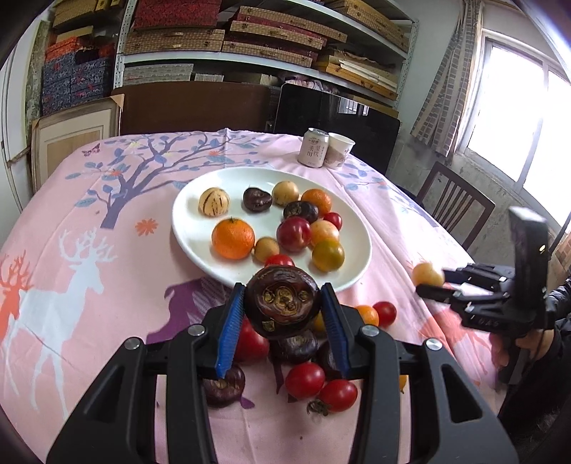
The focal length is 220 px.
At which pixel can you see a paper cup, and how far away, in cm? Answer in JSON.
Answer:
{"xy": [339, 155], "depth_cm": 52.0}

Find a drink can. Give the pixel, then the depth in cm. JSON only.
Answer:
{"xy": [314, 152], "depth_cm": 50.2}

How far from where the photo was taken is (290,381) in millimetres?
137

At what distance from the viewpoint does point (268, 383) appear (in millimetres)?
149

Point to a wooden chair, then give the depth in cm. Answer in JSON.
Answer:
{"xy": [453, 203], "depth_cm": 74.7}

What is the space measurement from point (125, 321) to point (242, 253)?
0.456ft

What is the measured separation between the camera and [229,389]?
12.4cm

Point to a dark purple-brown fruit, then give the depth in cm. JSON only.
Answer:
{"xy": [282, 302], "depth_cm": 10.9}

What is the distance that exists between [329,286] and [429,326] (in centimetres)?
20.6

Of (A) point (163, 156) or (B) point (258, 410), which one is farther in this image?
(A) point (163, 156)

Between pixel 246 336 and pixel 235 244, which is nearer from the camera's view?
pixel 246 336

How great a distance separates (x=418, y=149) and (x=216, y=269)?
5.608 feet

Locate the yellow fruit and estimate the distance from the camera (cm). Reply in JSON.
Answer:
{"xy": [427, 274], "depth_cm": 20.7}

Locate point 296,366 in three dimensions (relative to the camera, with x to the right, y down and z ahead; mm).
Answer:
(11, 103, 150)

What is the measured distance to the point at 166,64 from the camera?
775mm

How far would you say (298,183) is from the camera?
1.212 feet

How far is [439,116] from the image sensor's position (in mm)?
1038

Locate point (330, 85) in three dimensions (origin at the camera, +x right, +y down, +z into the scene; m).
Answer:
(0.331, -1.030, 1.236)

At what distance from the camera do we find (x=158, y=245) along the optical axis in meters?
0.229

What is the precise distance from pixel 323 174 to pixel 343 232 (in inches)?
9.37

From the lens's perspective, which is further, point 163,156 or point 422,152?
point 422,152

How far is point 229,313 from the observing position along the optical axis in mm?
91
